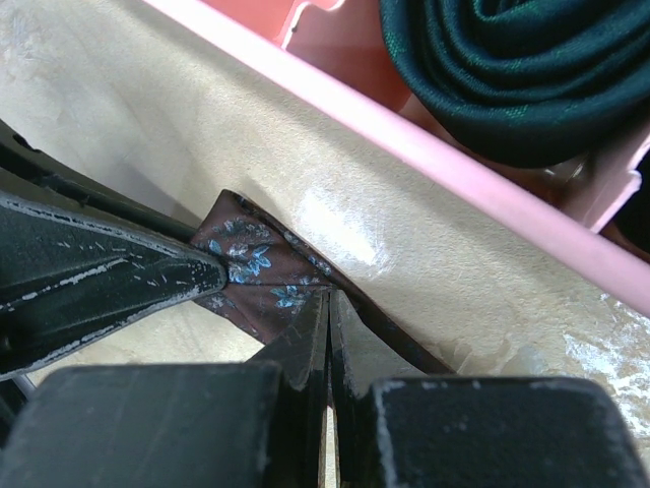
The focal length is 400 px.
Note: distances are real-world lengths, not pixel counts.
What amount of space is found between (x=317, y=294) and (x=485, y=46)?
93 millimetres

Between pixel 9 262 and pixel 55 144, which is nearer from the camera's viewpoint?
pixel 9 262

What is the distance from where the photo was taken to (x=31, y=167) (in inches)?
5.27

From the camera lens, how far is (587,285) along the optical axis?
125 millimetres

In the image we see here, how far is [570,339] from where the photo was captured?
12.8cm

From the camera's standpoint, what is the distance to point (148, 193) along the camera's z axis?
0.193 meters

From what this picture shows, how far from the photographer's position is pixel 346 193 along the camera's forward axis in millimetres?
153

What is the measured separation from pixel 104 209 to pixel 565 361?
0.167 m

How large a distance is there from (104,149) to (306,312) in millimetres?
155

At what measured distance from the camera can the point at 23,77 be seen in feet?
0.727

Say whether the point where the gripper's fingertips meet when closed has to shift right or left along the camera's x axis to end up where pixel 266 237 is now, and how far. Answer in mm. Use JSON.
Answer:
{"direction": "left", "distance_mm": 24}

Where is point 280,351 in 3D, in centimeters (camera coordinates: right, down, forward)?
(-1.2, 2.2, 8.8)

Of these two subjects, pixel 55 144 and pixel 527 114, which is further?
pixel 55 144

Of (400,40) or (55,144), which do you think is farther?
(55,144)

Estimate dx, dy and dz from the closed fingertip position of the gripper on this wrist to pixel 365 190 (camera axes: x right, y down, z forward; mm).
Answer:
(13, -40, 1)

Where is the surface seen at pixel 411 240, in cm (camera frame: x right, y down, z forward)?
(2.9, -0.4, 14.5)

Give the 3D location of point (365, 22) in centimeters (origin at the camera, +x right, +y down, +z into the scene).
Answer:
(0.7, -4.9, 8.5)

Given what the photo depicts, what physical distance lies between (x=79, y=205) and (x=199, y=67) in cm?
8.3

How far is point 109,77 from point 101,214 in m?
0.102

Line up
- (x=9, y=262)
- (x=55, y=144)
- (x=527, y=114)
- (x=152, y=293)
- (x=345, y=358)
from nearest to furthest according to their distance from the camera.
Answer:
(x=527, y=114) < (x=345, y=358) < (x=9, y=262) < (x=152, y=293) < (x=55, y=144)

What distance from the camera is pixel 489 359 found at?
0.454ft

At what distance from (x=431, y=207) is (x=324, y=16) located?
81 mm

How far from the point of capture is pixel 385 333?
149 millimetres

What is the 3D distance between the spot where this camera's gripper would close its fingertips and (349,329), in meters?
0.046

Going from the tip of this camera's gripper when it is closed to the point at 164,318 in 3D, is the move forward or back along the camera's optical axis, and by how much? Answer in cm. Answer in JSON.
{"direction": "forward", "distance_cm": 4.8}

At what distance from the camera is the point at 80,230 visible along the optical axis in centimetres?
13.0

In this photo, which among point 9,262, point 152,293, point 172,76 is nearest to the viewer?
point 9,262
